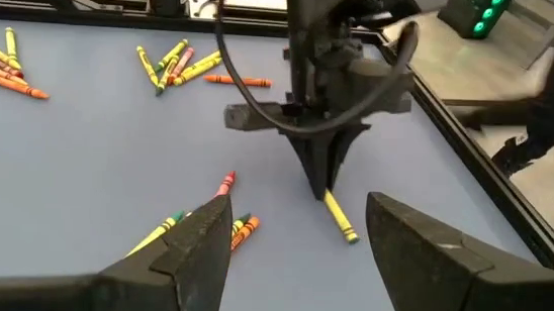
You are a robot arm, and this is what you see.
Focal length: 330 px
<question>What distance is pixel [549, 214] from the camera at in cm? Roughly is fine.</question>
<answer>159 centimeters</answer>
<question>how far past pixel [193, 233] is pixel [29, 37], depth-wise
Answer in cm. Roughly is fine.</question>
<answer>36 centimeters</answer>
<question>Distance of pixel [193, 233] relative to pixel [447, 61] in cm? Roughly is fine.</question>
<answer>294 centimeters</answer>
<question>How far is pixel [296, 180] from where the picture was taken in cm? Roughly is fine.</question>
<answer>34 centimeters</answer>
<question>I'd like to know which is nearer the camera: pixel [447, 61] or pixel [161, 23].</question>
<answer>Pixel [161, 23]</answer>
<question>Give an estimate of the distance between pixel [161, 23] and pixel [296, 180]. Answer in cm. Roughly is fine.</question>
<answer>34 centimeters</answer>
